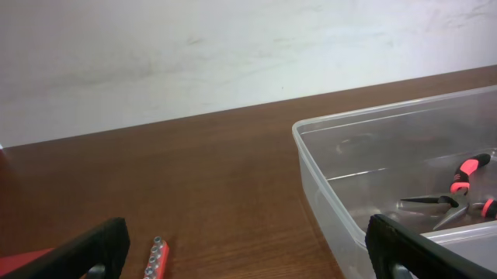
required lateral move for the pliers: right
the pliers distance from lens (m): 0.282
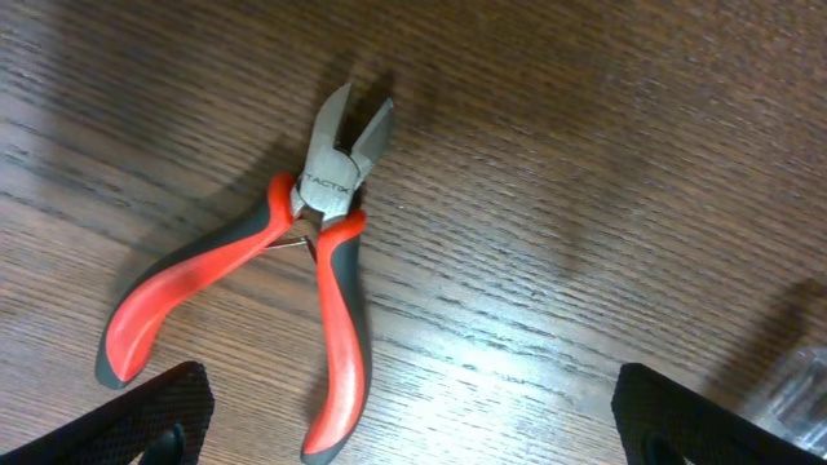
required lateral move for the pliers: left
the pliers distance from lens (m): 0.104
